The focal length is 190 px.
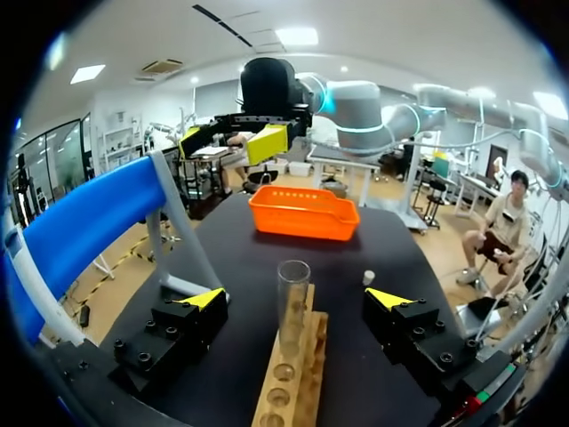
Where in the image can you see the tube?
(292, 302)

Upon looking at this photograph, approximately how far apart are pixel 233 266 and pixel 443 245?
2407 millimetres

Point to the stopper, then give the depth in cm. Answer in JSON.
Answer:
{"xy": [367, 278], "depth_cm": 35.7}

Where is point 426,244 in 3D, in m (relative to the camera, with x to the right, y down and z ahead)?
(1.546, 0.253, 1.799)

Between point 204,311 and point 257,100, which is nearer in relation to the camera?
point 204,311

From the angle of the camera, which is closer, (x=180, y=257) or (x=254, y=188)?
(x=180, y=257)

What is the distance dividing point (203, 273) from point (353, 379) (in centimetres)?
28.4

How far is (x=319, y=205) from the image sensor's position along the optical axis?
600mm

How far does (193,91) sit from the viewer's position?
4.45m

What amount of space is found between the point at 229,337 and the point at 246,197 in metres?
0.57

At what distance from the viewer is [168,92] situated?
3525 millimetres

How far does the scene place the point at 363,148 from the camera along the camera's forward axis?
33.6 centimetres

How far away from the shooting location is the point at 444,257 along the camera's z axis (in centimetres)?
157.9

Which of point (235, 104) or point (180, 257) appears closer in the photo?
point (180, 257)

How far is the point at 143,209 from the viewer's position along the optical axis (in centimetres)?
16.9

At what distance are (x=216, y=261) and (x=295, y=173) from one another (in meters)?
3.46

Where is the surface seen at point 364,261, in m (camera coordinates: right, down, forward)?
(0.173, 0.095, 0.436)

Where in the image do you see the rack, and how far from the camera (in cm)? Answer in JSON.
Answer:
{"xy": [290, 384], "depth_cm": 13.5}

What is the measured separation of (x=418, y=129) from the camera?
1.235ft

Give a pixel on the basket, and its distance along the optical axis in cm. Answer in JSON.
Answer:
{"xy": [303, 212], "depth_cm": 46.2}

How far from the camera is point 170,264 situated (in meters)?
0.38
